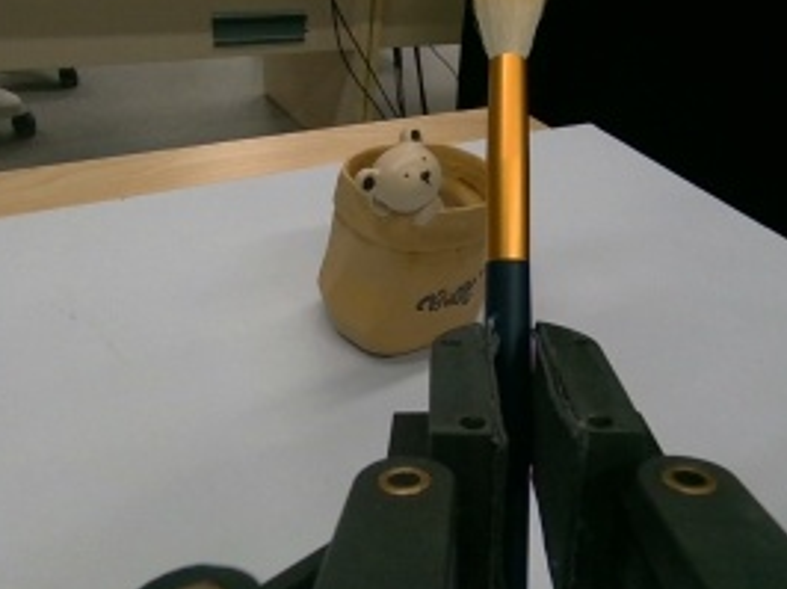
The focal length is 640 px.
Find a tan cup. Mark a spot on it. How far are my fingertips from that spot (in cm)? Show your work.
Where the fingertips would meet: at (499, 386), depth ≈ 11.4 cm
Tan cup: at (389, 276), depth ≈ 27.8 cm
Ahead = object depth - fingertip depth = 27.8 - 11.4 = 16.4 cm
Right of the fingertips ≈ -3.3 cm
Down from the fingertips ≈ -3.6 cm
Distance = √(ahead² + right² + down²) = √(16.4² + (-3.3)² + (-3.6)²) = 17.1 cm
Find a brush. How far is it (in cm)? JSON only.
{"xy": [504, 140], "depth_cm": 9.2}
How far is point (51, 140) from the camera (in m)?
1.624
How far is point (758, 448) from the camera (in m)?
0.298
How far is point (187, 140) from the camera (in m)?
1.728
